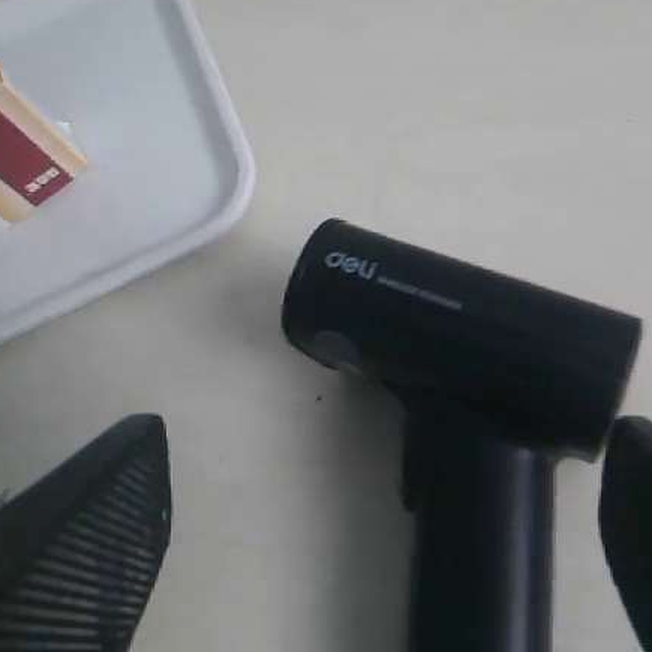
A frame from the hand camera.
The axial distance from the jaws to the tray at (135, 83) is 24.8 centimetres.
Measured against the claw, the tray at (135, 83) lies left.
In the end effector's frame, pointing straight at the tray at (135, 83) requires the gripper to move up.
